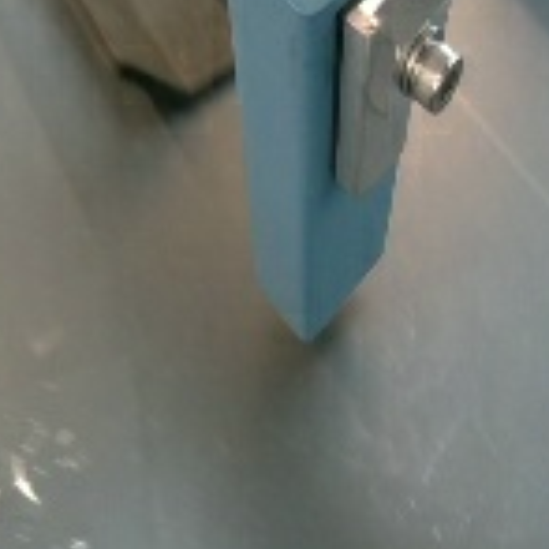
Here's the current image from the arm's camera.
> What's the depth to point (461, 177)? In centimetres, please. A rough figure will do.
24 cm
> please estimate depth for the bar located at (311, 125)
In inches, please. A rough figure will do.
5 in
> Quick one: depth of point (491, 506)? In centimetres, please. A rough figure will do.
19 cm
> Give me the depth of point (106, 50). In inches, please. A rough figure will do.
9 in
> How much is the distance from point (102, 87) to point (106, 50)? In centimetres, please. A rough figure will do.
4 cm
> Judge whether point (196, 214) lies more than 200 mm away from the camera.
yes
